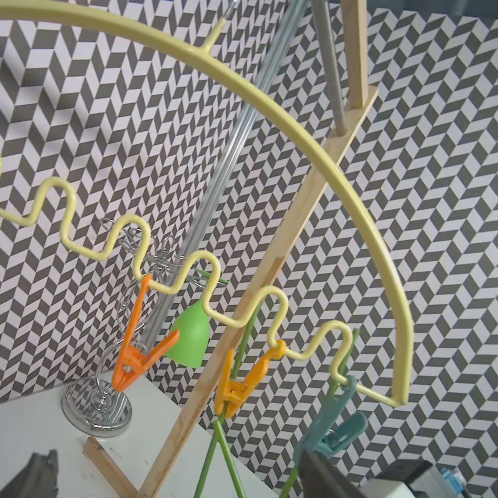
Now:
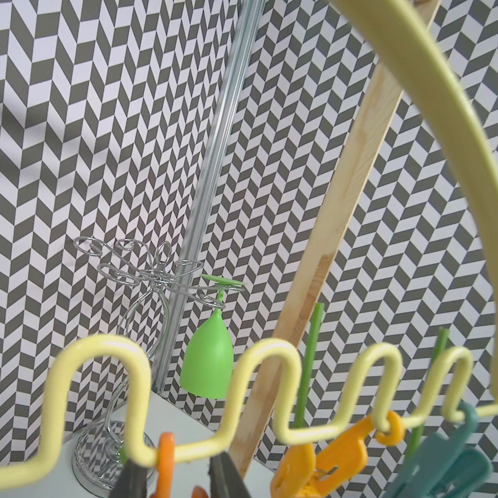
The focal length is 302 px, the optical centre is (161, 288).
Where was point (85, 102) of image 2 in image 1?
[129, 117]
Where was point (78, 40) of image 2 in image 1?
[134, 73]
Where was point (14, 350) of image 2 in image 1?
[37, 295]
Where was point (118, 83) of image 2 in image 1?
[156, 108]
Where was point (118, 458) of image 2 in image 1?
[100, 406]
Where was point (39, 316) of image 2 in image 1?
[61, 273]
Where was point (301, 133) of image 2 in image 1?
[292, 174]
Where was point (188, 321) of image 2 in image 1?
[175, 312]
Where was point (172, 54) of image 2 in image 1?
[200, 93]
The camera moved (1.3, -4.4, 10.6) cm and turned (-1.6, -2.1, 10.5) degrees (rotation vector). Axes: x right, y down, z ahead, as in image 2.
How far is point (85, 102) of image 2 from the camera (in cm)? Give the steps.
In image 1: (129, 117)
Lens distortion: small, but non-square pixels can throw off triangulation
Depth ≈ 35.3 cm
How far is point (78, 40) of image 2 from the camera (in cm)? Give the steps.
In image 1: (134, 73)
Lens distortion: small, but non-square pixels can throw off triangulation
Depth ≈ 32.1 cm
